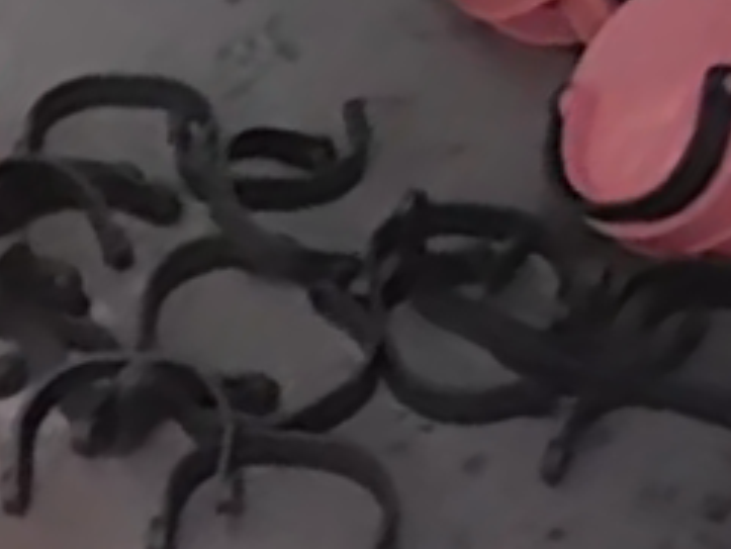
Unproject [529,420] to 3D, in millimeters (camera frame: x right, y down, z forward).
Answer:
(54, 48, 619)

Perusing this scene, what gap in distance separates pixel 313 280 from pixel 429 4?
169mm

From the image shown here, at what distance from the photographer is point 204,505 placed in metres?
0.590

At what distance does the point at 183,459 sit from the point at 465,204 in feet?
0.500

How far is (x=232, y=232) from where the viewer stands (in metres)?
0.665

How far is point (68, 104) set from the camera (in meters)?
0.739

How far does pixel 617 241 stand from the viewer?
651 mm

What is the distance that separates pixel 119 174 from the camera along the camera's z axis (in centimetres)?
69.1

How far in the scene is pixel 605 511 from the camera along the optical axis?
23.42 inches

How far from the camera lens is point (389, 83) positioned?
758 millimetres

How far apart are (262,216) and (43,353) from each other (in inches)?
3.86

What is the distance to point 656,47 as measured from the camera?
65.8 centimetres

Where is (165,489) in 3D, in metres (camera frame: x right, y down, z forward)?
(-0.063, 0.068, 0.595)

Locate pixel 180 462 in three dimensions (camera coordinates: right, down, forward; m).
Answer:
(-0.060, 0.061, 0.610)

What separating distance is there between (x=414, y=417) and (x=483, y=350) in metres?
0.038

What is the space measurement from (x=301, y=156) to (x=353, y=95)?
4.9cm

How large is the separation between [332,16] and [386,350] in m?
0.206

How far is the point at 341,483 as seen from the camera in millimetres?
602
